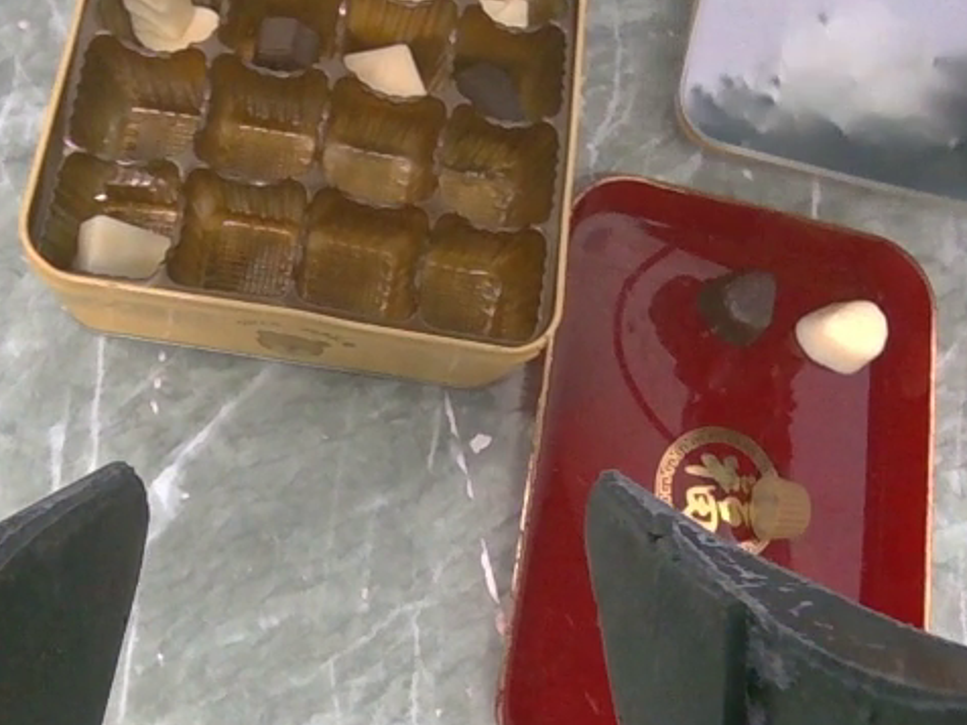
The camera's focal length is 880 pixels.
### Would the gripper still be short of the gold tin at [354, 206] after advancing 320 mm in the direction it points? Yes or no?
No.

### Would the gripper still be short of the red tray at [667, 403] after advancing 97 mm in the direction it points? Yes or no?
Yes.

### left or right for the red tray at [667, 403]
Right.

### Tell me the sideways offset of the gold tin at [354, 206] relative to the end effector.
Left: 1.1 cm.

